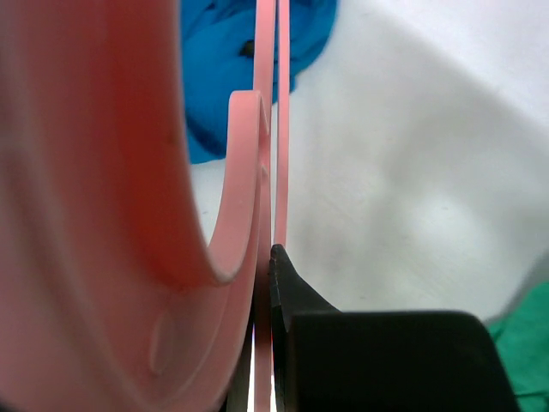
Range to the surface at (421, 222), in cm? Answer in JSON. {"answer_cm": 31.2}
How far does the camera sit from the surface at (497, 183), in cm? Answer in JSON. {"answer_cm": 30.7}
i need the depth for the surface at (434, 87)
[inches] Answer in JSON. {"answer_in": 12.6}
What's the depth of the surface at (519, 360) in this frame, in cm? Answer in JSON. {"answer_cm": 28.1}
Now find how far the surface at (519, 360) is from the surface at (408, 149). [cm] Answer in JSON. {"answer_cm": 20.2}
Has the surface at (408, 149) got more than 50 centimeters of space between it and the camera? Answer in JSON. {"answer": false}
